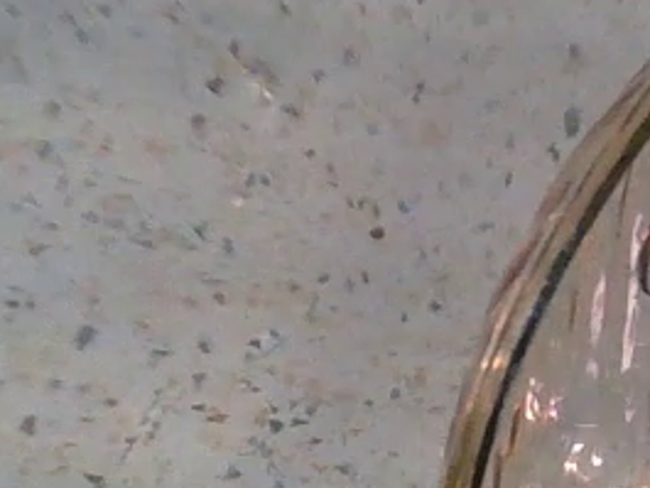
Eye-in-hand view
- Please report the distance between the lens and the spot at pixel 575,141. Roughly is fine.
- The depth is 0.17 meters.
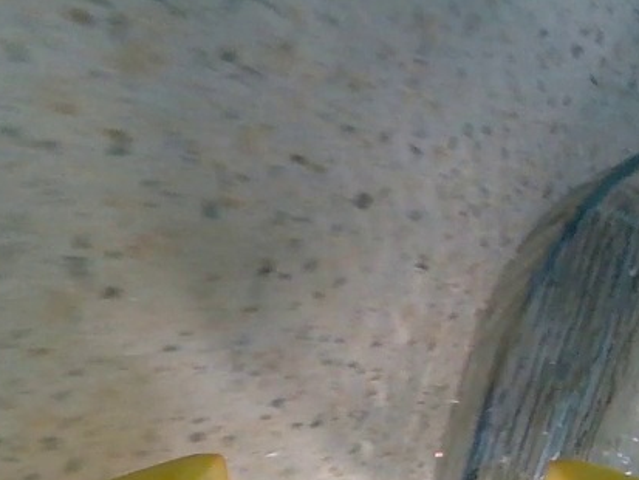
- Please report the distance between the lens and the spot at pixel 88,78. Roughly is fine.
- The depth is 0.08 meters.
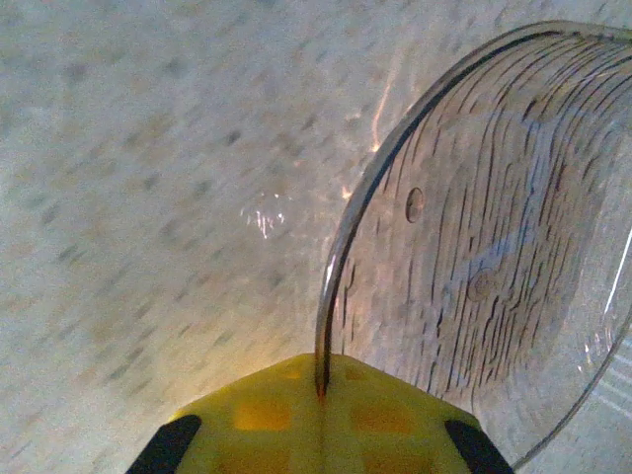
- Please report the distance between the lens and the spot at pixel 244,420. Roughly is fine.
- The depth is 0.07 meters.
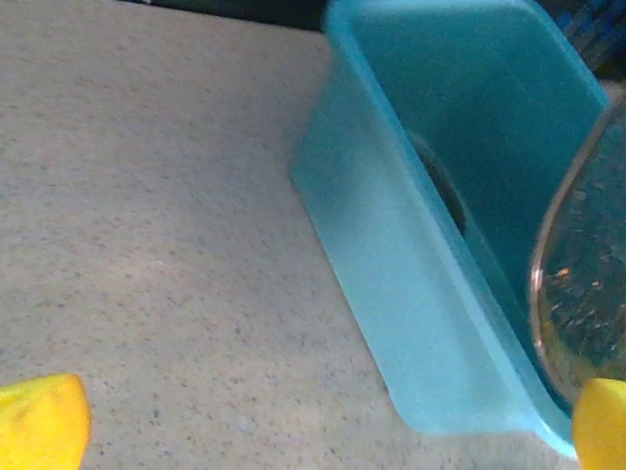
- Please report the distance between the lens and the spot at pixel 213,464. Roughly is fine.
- The depth is 0.37 meters.
